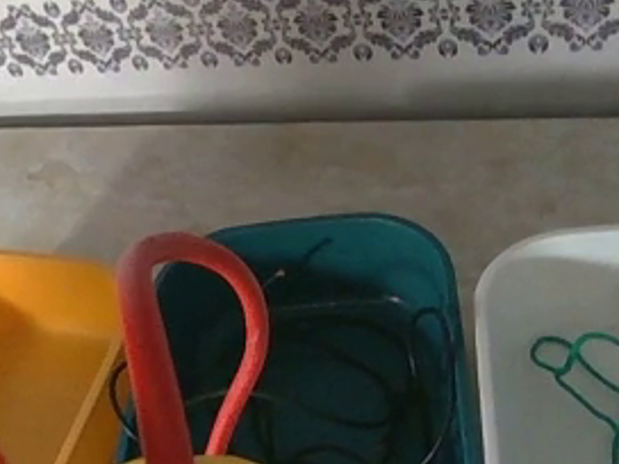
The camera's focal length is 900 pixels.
does the camera sit more than 0.3 m from the teal bin @ (322, 230)
1: Yes
2: No
1

What depth does the camera see the spot at pixel (94, 194) at?
1: 0.67 m
2: 0.94 m
1

As seen in the photo, which lies farther from the camera: the spot at pixel (153, 130) or the spot at pixel (385, 278)?
1: the spot at pixel (153, 130)
2: the spot at pixel (385, 278)
1

Give me the range from the camera to the spot at pixel (335, 330).
1: 0.53 m
2: 2.49 m
3: 5.39 m
4: 1.15 m
1

Is the spot at pixel (442, 210) at a shallower depth than the spot at pixel (440, 412)?
1: Yes
2: No
2

How far away from the viewer does the spot at pixel (290, 58) sit?
1: 0.19 m
2: 1.25 m
3: 0.67 m
4: 0.36 m
3

Quick check: how far is the spot at pixel (385, 278) from the teal bin @ (322, 230)?
1: 0.09 m
2: 0.05 m
3: 0.02 m
2

